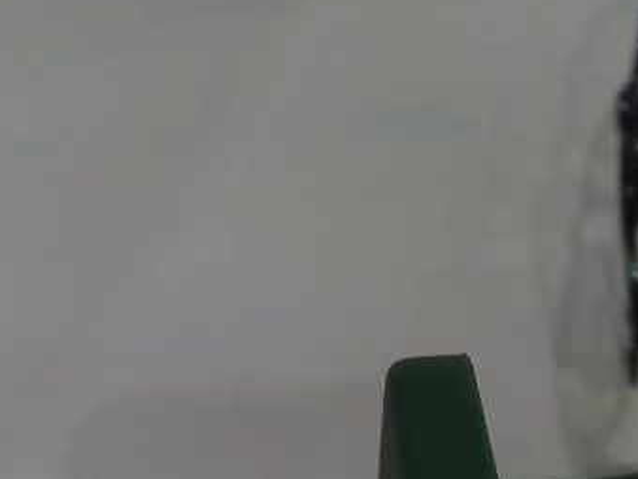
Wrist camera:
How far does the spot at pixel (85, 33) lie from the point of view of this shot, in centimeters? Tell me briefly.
Around 43.1 centimeters.

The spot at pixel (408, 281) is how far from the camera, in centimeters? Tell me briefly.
I'd estimate 33.5 centimeters.

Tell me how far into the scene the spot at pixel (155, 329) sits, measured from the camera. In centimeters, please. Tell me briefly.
The camera is 34.2 centimeters from the spot at pixel (155, 329).

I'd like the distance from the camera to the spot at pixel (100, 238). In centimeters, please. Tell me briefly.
It's roughly 36.7 centimeters from the lens.

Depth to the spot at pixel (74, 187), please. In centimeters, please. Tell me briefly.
About 38.4 centimeters from the camera.

